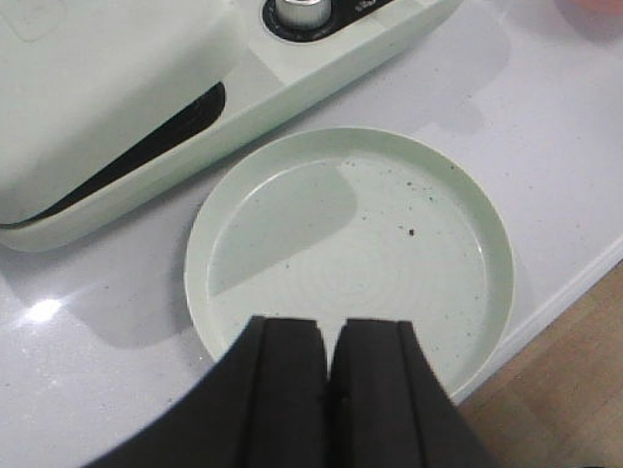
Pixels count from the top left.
[INFO] closer to viewer point 132,254 vs point 231,385: point 231,385
[INFO] line length point 226,187 to point 225,68: 0.082 m
[INFO] distance camera to point 411,281: 0.359 m
[INFO] point 255,62 or point 225,68 farther away: point 255,62
